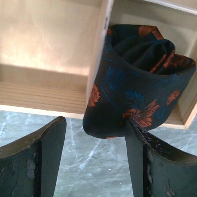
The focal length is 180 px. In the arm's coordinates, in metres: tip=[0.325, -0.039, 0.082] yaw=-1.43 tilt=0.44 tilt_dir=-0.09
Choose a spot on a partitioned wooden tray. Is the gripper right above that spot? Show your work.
Partitioned wooden tray: pixel (31, 37)
Where the gripper would land: (94, 120)
Offset right in the picture ≈ -0.058 m
Offset up in the picture ≈ 0.059 m
Picture right, in the arm's axes = (cos(yaw), sin(yaw)) = (cos(-1.43), sin(-1.43)) = (0.140, -0.990)
Picture up, in the arm's axes = (-sin(yaw), cos(yaw)) = (0.990, 0.140)
Move = offset right × picture right + offset up × picture up = -0.058 × (0.140, -0.990) + 0.059 × (0.990, 0.140) = (0.050, 0.066) m
Target = tip + move = (0.325, -0.039) + (0.050, 0.066) = (0.375, 0.027) m
Length of the move = √(0.050² + 0.066²) = 0.083 m
Lined up (within 0.02 m)? 0.083 ≥ 0.02, so no
